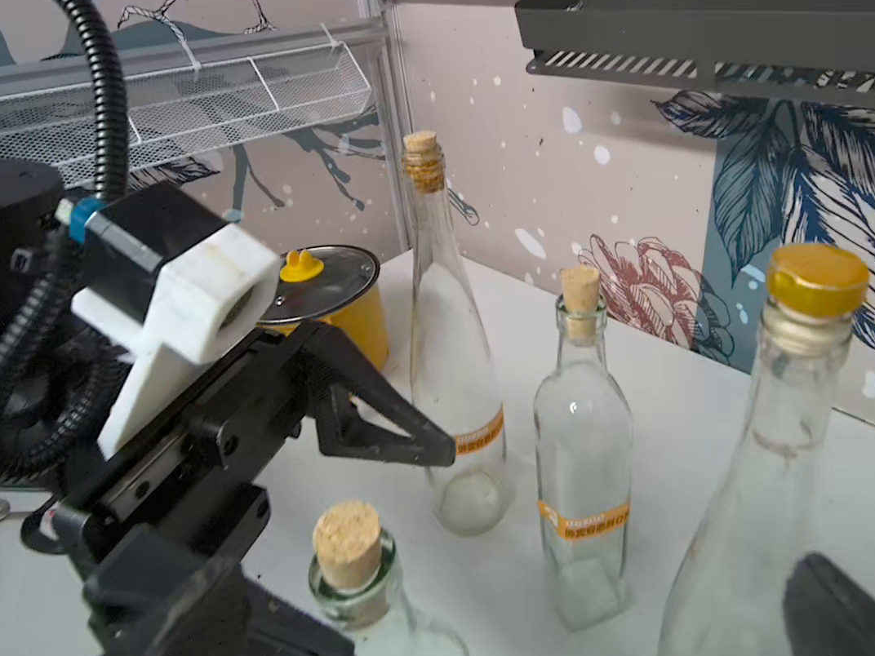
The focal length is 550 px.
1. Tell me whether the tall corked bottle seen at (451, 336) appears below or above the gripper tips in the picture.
above
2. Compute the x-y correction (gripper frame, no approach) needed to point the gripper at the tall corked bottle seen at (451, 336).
left 2.0 inches; down 5.4 inches
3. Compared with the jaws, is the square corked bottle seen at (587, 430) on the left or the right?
right
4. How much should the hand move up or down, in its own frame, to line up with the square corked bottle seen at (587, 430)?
down 5.6 inches
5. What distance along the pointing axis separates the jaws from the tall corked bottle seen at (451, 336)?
11.1 inches
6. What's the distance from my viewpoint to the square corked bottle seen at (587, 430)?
13.1 inches
